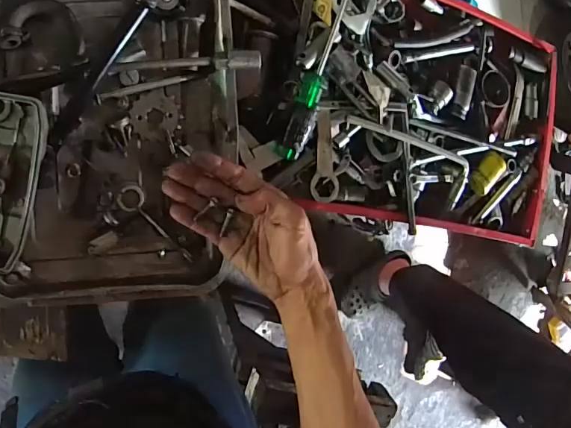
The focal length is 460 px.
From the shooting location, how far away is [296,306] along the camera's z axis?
0.418m

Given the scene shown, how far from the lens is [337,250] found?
1289 millimetres

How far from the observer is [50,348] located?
0.501m

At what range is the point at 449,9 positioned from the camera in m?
0.607

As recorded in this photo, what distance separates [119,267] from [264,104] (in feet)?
0.867

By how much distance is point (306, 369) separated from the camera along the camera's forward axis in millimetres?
408

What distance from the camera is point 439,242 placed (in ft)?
4.829

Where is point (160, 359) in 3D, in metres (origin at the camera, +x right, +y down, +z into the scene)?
(-0.154, 0.183, 0.542)

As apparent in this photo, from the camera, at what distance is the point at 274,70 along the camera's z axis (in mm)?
545

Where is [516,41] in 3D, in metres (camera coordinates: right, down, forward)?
(0.392, -0.282, 0.643)

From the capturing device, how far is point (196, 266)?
538 mm

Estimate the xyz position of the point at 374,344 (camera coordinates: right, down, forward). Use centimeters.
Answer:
(31.2, 41.9, 148.5)

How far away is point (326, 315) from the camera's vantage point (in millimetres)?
414
